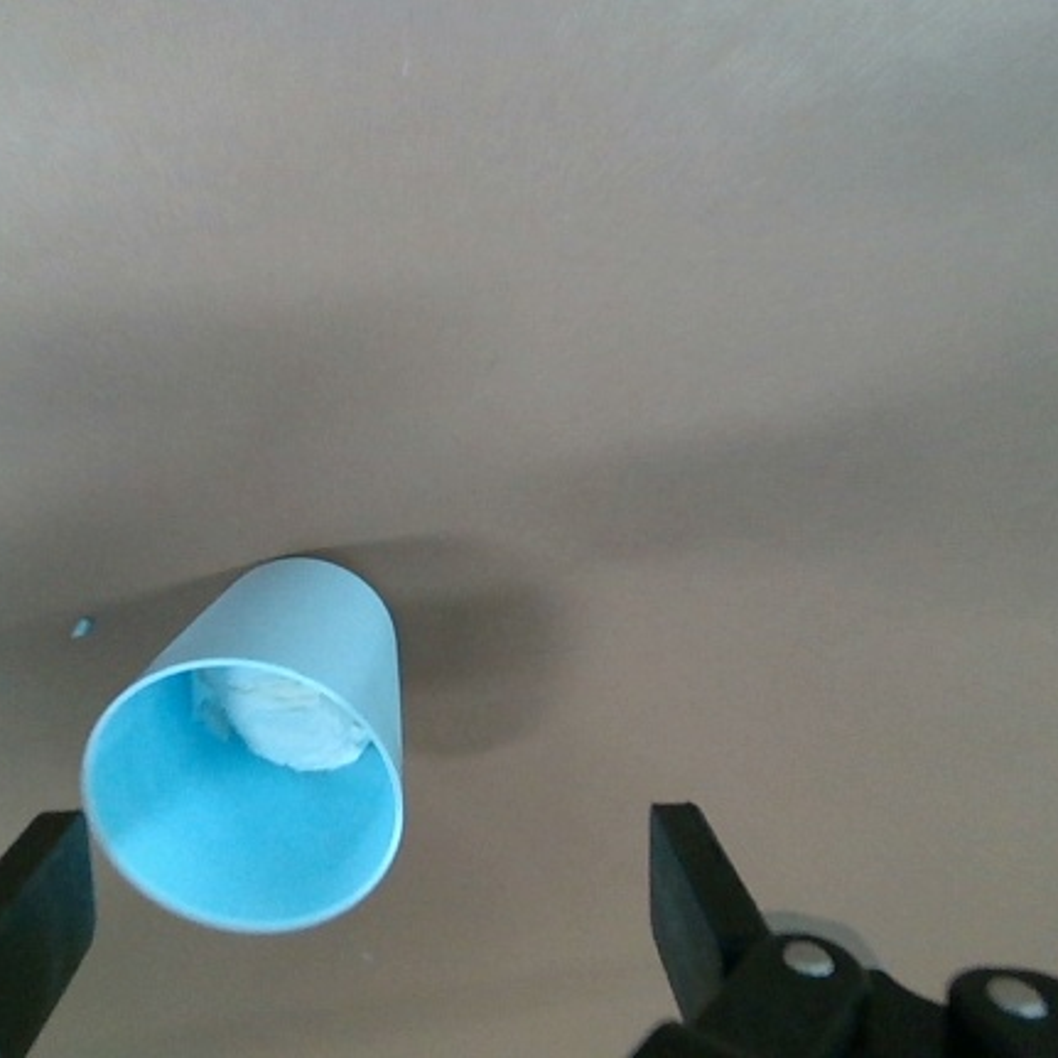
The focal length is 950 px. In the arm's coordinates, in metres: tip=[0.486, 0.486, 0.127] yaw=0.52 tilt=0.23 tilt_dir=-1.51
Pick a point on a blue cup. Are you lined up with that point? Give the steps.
Blue cup: pixel (244, 843)
Spot straight below the gripper: (440, 535)
Error right in the image ≈ -0.047 m
Error up in the image ≈ -0.064 m
Image right, in the arm's axes = (cos(yaw), sin(yaw)) = (cos(0.52), sin(0.52)) = (0.868, 0.497)
Image up, in the arm's axes = (-sin(yaw), cos(yaw)) = (-0.497, 0.868)
Move = error right × image right + error up × image up = -0.047 × (0.868, 0.497) + (-0.064) × (-0.497, 0.868) = (-0.009, -0.079) m
Target = tip + move = (0.486, 0.486) + (-0.009, -0.079) = (0.477, 0.407) m
Length of the move = √((-0.009)² + (-0.079)²) = 0.080 m
Lined up (within 0.02 m)? 0.080 ≥ 0.02, so no
